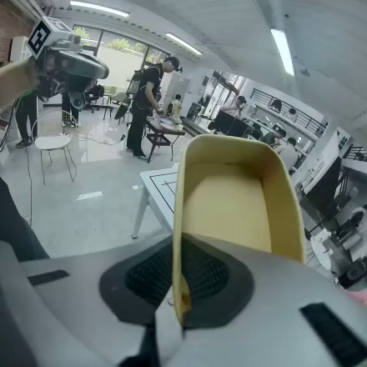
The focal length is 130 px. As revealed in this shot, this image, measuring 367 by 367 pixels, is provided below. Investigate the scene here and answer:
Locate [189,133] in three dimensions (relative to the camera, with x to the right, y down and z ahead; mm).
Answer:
(231, -1804, 4274)

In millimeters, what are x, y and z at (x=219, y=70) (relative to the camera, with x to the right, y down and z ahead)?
(1354, -4037, 3437)

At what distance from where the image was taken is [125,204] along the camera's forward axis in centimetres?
139.0

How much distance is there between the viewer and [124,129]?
2761 millimetres

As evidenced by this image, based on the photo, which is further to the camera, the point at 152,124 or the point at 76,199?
the point at 152,124

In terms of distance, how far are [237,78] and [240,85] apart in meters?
0.606

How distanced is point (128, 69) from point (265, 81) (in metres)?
4.462

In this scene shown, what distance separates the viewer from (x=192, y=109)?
528.9 cm

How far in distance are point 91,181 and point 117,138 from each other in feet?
4.352

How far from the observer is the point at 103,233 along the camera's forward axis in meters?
1.054

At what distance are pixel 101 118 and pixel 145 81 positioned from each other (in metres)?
2.289

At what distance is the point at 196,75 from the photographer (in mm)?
4211

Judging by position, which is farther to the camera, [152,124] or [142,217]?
[152,124]

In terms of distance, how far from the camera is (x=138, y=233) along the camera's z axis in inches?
48.23

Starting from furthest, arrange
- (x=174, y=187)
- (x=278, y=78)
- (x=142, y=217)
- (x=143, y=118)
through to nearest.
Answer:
(x=278, y=78) → (x=143, y=118) → (x=142, y=217) → (x=174, y=187)

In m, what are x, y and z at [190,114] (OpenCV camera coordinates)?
(0.349, -3.226, 5.391)

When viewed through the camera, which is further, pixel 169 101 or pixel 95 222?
pixel 169 101

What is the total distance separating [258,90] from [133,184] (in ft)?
31.369

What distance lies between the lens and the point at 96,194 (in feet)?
4.253

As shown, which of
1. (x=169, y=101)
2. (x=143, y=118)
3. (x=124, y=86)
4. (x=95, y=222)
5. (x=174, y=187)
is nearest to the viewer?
(x=174, y=187)

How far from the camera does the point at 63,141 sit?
3.369 ft

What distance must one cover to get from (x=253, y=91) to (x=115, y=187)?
976.7 centimetres

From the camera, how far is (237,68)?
2855 mm
